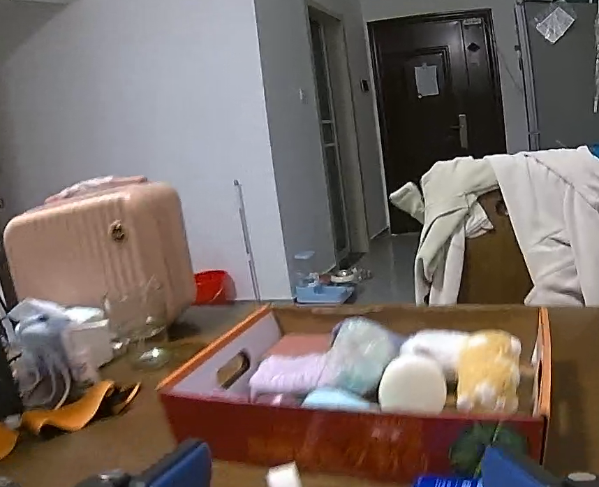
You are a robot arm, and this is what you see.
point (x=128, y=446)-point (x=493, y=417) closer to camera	point (x=493, y=417)
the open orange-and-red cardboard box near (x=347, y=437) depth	0.370 m
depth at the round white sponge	0.435 m
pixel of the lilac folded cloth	(x=287, y=373)
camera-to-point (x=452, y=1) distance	4.384 m
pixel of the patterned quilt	not in the image
